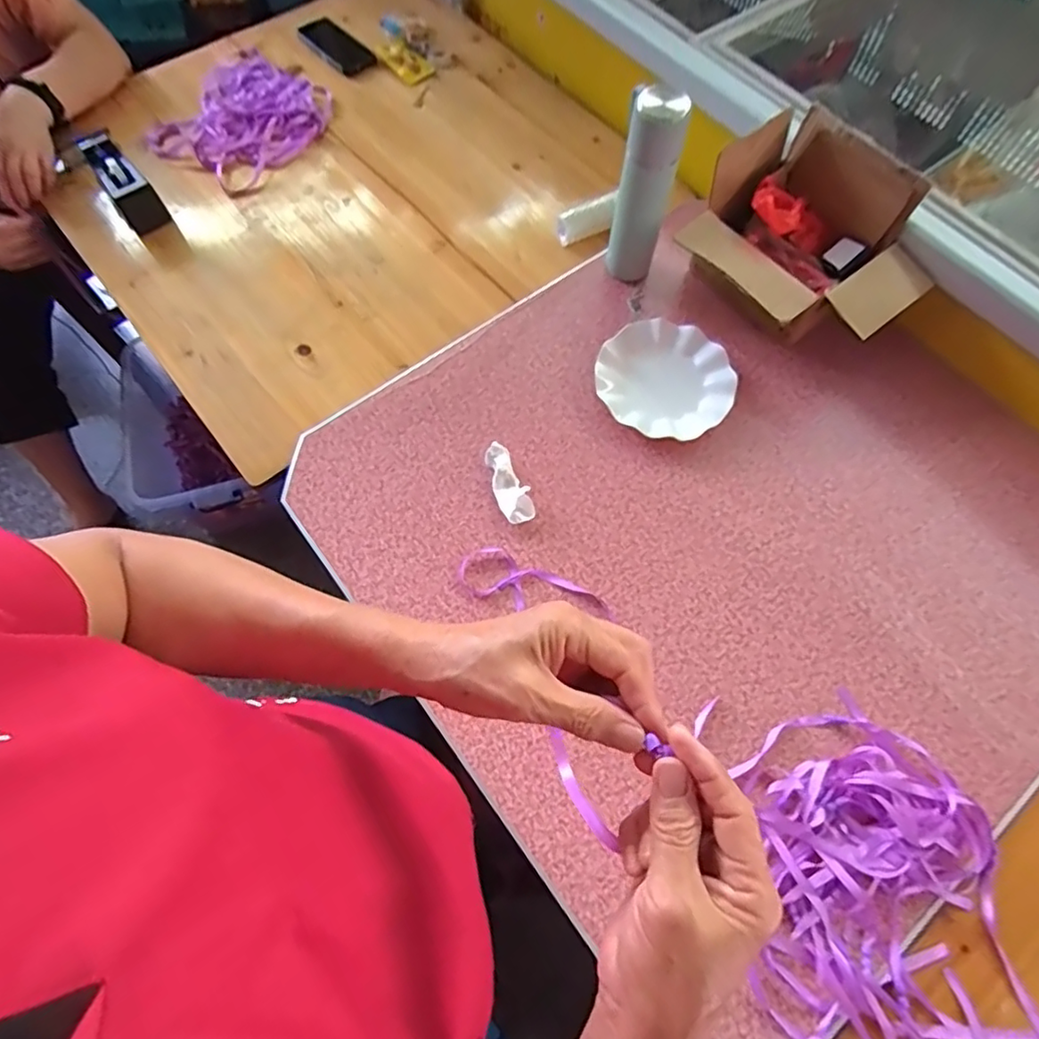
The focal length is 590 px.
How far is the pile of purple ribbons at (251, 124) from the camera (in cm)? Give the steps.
Endpoints: (146, 140), (332, 98)
Physical size ≈ 32.9 cm
Apparent size = √((332 - 146)² + (140 - 98)²) = 191 px
Depth = focal length × physical size / apparent size = 590 × 32.9 / 191 = 101.6 cm
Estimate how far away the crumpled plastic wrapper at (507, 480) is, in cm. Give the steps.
Endpoints: (492, 442), (524, 523)
Physical size ≈ 11.0 cm
Apparent size = √((524 - 492)² + (523 - 442)²) = 87 px
Depth = focal length × physical size / apparent size = 590 × 11.0 / 87 = 74.6 cm
